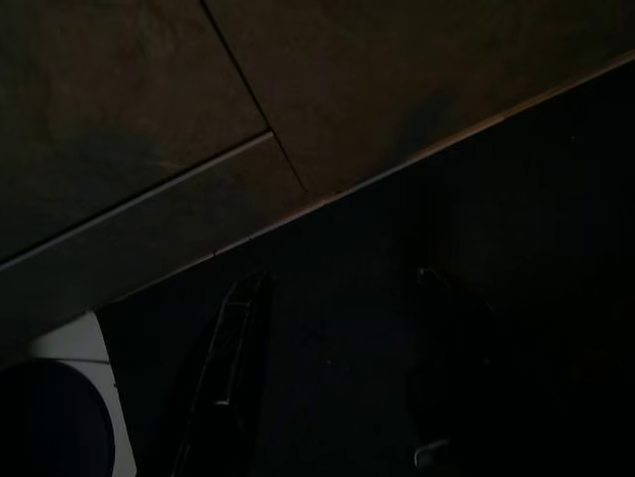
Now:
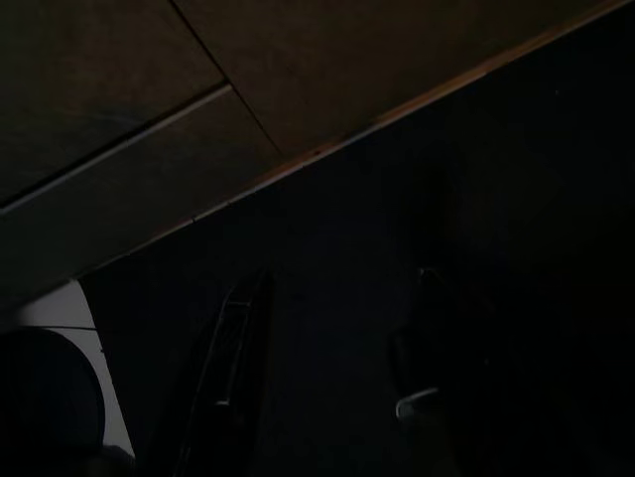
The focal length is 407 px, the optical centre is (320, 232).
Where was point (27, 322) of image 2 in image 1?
[39, 354]
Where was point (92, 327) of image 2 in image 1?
[106, 360]
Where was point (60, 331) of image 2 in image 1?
[72, 364]
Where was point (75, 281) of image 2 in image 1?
[92, 313]
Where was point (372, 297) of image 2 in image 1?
[391, 336]
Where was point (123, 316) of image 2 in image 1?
[138, 350]
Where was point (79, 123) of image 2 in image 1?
[129, 168]
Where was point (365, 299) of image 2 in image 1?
[384, 337]
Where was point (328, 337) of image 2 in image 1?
[347, 375]
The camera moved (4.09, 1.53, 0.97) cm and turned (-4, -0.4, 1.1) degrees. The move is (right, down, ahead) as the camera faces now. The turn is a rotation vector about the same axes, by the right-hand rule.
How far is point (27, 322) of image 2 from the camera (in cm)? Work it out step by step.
In image 1: (39, 354)
Lens distortion: small
Corrected for the turn = (39, 354) rotated by (4, 0.4, -1.1) degrees = (50, 328)
Parallax in x = 50 - 27 = 23 px
Pixels from centre = 50 - 320 = -270 px
Depth = (focal length · move right - pixels from centre · move ahead) / parallax = (407 · 4.09 - (-270) · 0.97) / 23 = (1664.63 - (-261.9)) / 23 = 1926.53 / 23 = 83.8 cm
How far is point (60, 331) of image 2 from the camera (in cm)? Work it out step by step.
In image 1: (72, 364)
Lens distortion: small
Corrected for the turn = (72, 364) rotated by (4, 0.4, -1.1) degrees = (83, 337)
Parallax in x = 83 - 60 = 23 px
Pixels from centre = 83 - 320 = -237 px
Depth = (focal length · move right - pixels from centre · move ahead) / parallax = (407 · 4.09 - (-237) · 0.97) / 23 = (1664.63 - (-229.89)) / 23 = 1894.52 / 23 = 82.4 cm
